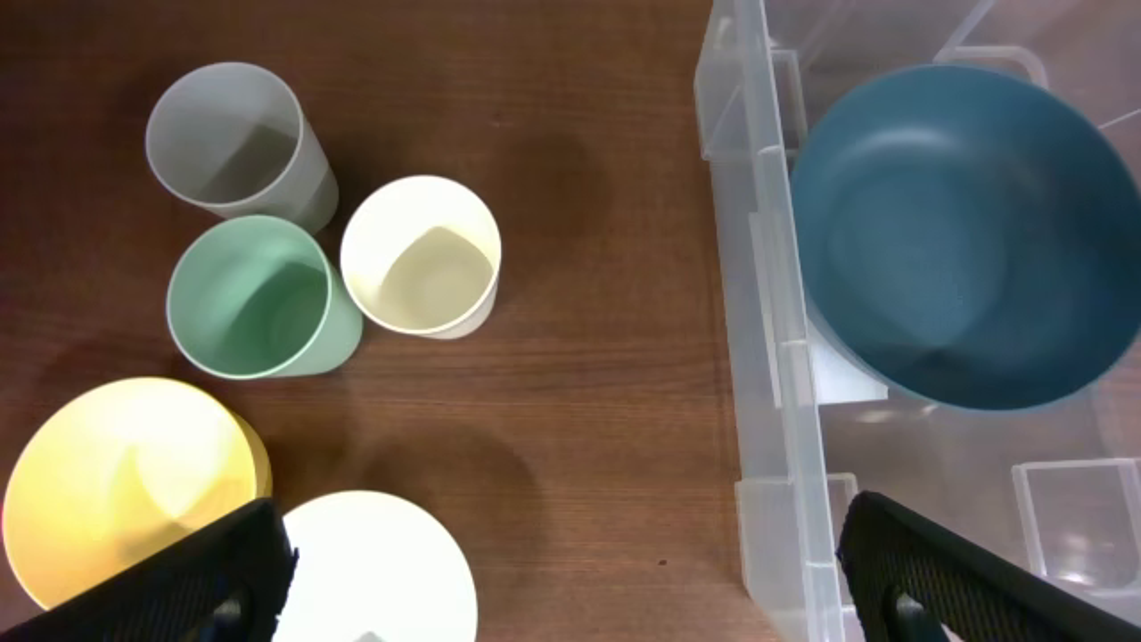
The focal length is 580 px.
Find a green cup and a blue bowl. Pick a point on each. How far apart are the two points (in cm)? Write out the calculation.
Green cup: pixel (262, 314), depth ≈ 33.4 cm
Blue bowl: pixel (968, 204), depth ≈ 37.9 cm
Difference across the image ≈ 44.8 cm
Depth difference = 37.9 - 33.4 = 4.5 cm
Straight-line distance = sqrt(difference across the image^2 + depth difference^2) = sqrt(44.8^2 + 4.5^2) = 45.0 cm
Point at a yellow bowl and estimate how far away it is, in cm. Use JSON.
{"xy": [145, 460], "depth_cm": 32.7}
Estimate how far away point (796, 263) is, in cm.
22.7
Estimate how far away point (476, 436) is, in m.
0.34
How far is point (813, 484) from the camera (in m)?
0.22
